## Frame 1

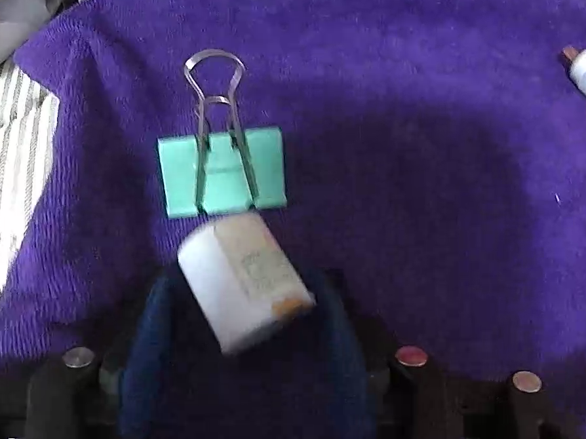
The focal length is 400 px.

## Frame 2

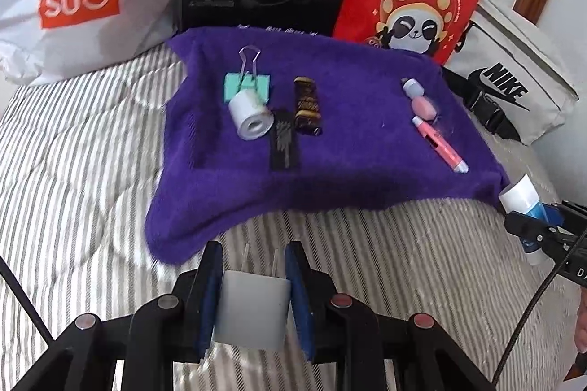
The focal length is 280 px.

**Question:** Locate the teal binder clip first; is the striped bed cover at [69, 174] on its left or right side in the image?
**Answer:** left

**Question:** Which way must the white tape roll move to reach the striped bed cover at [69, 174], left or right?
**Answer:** left

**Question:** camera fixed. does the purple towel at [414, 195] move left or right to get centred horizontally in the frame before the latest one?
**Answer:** left

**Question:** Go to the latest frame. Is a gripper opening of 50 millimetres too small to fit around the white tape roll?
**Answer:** no

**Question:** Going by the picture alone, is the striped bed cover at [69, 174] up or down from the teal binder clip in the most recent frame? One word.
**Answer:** down

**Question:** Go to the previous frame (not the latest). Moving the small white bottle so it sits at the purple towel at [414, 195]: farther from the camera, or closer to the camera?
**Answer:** farther

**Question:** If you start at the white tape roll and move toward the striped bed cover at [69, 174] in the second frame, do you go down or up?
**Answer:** down

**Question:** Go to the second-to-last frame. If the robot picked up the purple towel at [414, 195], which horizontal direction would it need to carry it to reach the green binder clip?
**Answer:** left

